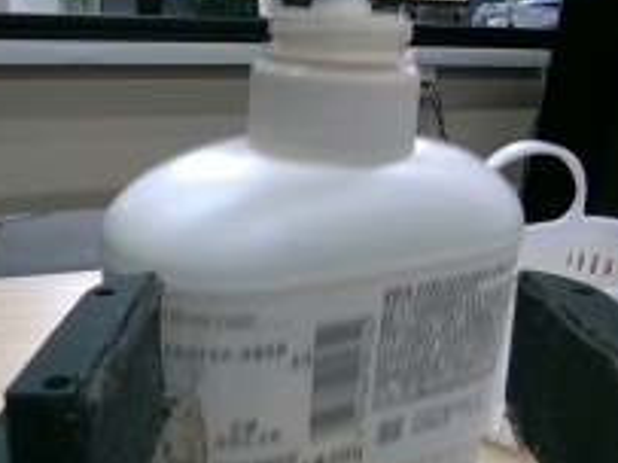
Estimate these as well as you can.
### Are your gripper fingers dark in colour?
Yes, they're black

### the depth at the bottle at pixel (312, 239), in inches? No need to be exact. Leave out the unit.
5

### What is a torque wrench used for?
It is used to tighten a nut or bolt to a specific torque.

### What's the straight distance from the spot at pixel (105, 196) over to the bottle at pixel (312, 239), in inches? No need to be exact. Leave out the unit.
65

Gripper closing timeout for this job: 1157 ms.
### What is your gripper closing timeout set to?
1157 ms

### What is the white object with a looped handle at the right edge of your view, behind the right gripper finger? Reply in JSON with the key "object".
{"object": "plastic basket"}

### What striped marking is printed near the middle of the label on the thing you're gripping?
A barcode

